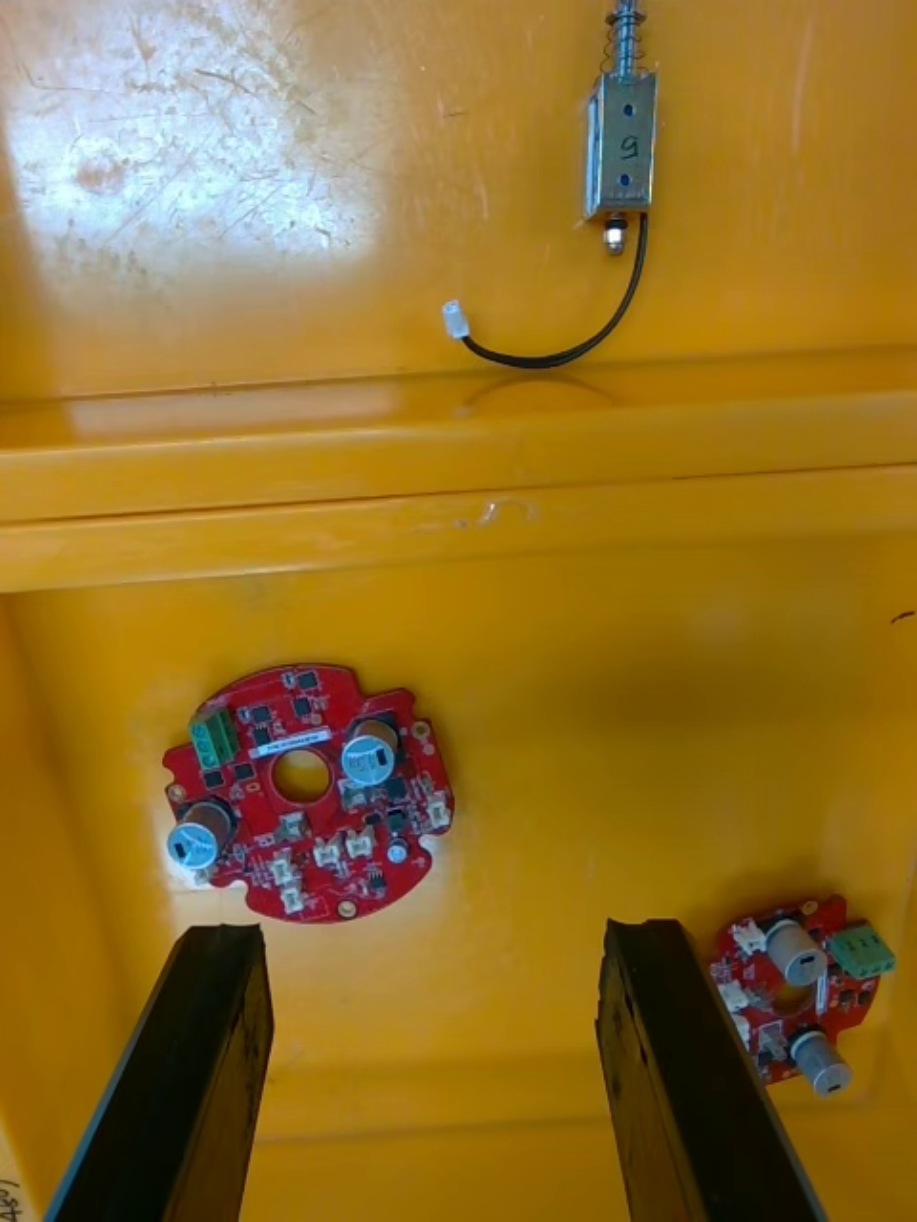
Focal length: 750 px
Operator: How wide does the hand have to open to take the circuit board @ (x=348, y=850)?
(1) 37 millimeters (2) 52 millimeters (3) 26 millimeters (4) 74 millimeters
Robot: (4) 74 millimeters
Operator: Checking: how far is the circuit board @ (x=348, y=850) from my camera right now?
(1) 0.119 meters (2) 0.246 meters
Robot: (2) 0.246 meters
